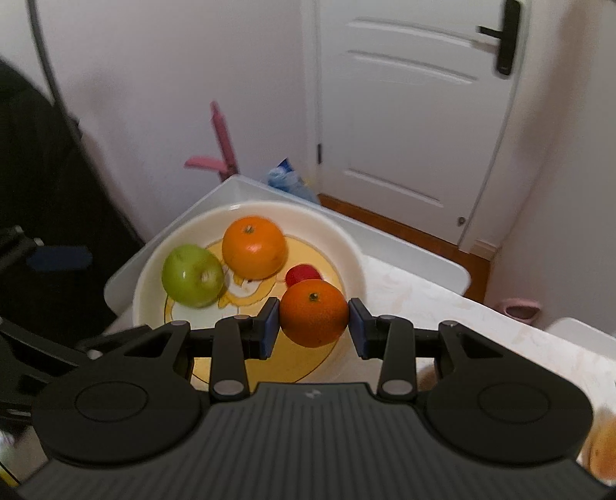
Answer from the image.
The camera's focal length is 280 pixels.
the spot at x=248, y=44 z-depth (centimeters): 78
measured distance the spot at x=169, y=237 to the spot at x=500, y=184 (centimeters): 114
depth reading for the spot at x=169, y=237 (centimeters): 26
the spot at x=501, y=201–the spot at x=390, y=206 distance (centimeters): 54
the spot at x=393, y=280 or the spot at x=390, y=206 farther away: spot at x=390, y=206
